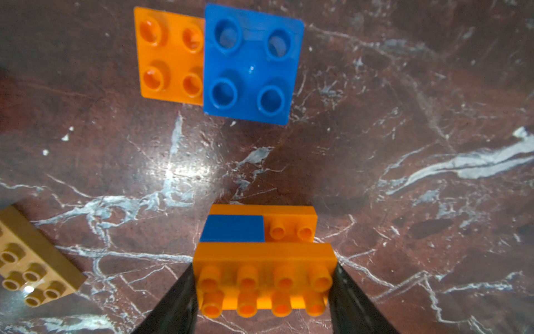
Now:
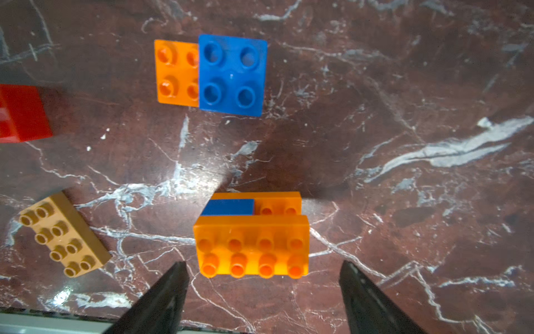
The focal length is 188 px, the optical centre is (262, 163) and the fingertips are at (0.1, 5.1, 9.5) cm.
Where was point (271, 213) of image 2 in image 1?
[284, 234]
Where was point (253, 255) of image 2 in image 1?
[266, 290]
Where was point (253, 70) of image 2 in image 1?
[283, 62]
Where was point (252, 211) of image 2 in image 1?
[263, 235]
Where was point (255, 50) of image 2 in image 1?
[289, 34]
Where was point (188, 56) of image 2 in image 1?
[185, 35]
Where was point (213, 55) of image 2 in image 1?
[226, 38]
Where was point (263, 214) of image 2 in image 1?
[275, 237]
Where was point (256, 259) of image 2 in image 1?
[269, 293]
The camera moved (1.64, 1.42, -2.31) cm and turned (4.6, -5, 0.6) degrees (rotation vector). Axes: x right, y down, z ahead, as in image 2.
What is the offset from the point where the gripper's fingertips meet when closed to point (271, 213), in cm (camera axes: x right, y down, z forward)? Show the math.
Match in image 1: (284, 234)
Lens distortion: small
Without the rotation = (284, 234) rotated by (-4.6, 5, -0.6) degrees = (303, 253)
Parallax in y = 253 - 213 = 40 px
Pixels from centre = 253 - 163 = 90 px
Depth = (focal length · move down - pixels from centre · move ahead) / parallax = (188 · 1.42 - 90 · (-2.31)) / 40 = (266.96 - (-207.9)) / 40 = 474.86 / 40 = 11.9 cm
Right of the camera ≈ 0.6 cm
Down from the camera ≈ 2.9 cm
Offset = (right, down, depth) - fingertips = (0.6, 2.9, 11.9) - (0.1, 5.1, 9.5) = (0.5, -2.2, 2.4) cm
Between the fingers? no
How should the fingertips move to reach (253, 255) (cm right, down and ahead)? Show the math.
Match in image 1: (266, 290)
Lens distortion: small
Without the rotation = (266, 290) rotated by (-4.6, 5, -0.6) degrees = (285, 314)
Parallax in y = 314 - 255 = 59 px
Pixels from centre = 314 - 163 = 151 px
Depth = (focal length · move down - pixels from centre · move ahead) / parallax = (188 · 1.42 - 151 · (-2.31)) / 59 = (266.96 - (-348.81)) / 59 = 615.77 / 59 = 10.4 cm
Right of the camera ≈ -0.5 cm
Down from the camera ≈ 4.8 cm
Offset = (right, down, depth) - fingertips = (-0.5, 4.8, 10.4) - (0.1, 5.1, 9.5) = (-0.6, -0.3, 0.9) cm
Between the fingers? maybe
